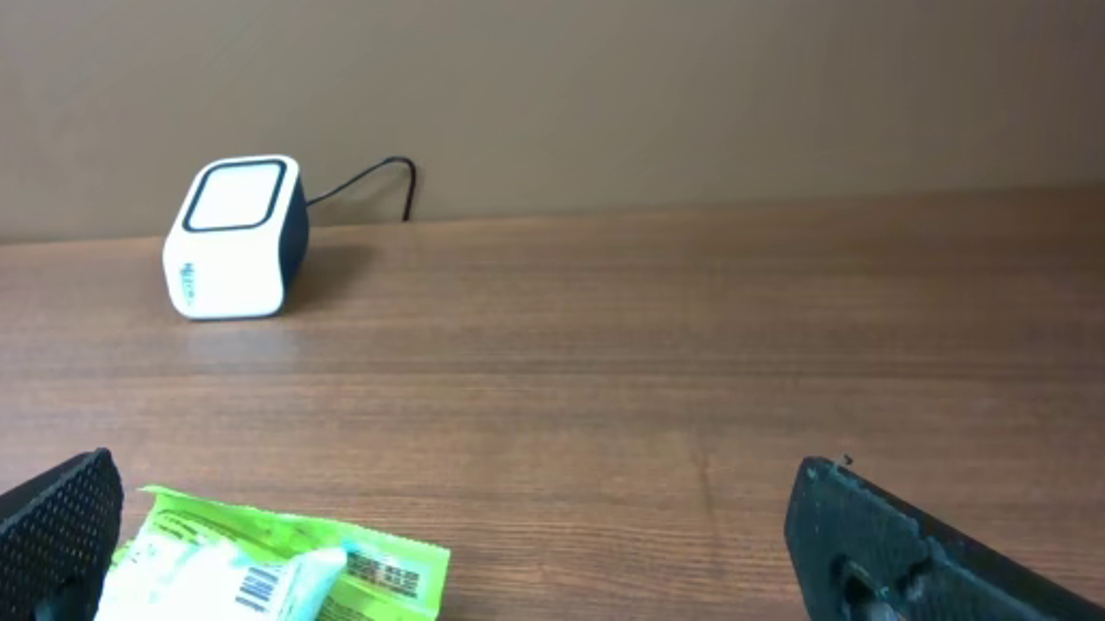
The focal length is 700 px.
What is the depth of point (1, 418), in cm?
43.5
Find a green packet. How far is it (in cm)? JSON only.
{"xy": [386, 589], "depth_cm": 26.5}
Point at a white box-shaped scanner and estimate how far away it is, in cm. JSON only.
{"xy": [238, 232], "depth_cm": 50.4}
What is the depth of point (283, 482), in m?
0.359
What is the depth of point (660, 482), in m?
0.330
